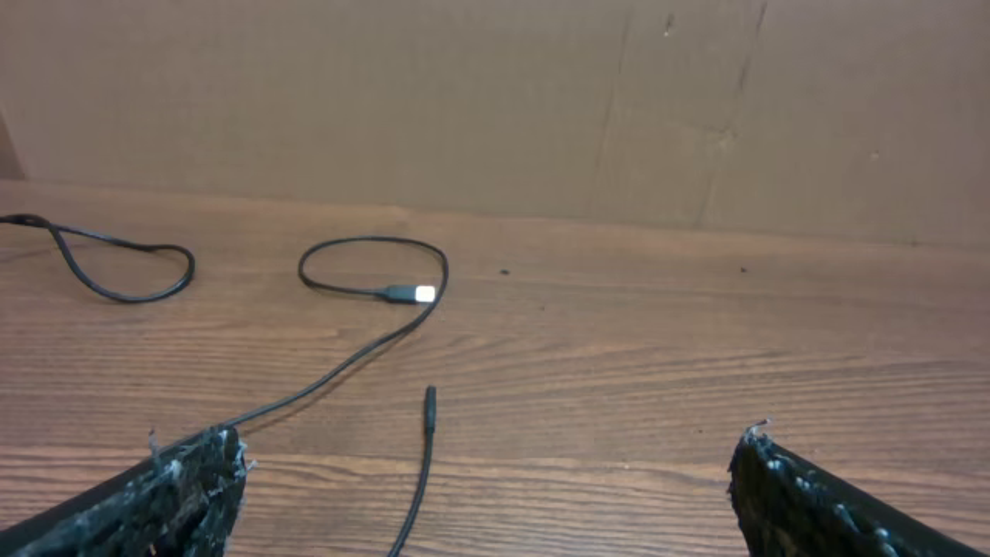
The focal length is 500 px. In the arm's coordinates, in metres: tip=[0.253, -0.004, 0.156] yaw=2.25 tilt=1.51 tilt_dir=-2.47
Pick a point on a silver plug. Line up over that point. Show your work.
Silver plug: at (412, 291)
Where the gripper would land: below the picture
Error right in the picture ≈ -0.057 m
Error up in the picture ≈ 0.310 m
Picture right, in the arm's axes = (cos(yaw), sin(yaw)) = (cos(2.25), sin(2.25)) = (-0.628, 0.778)
Picture up, in the arm's axes = (-sin(yaw), cos(yaw)) = (-0.778, -0.628)
Move = error right × picture right + error up × picture up = -0.057 × (-0.628, 0.778) + 0.310 × (-0.778, -0.628) = (-0.205, -0.239) m
Goal = tip + move = (0.253, -0.004) + (-0.205, -0.239) = (0.048, -0.243) m
Length of the move = √((-0.205)² + (-0.239)²) = 0.315 m
Lined up already (within 0.02 m)? 0.315 ≥ 0.02, so no
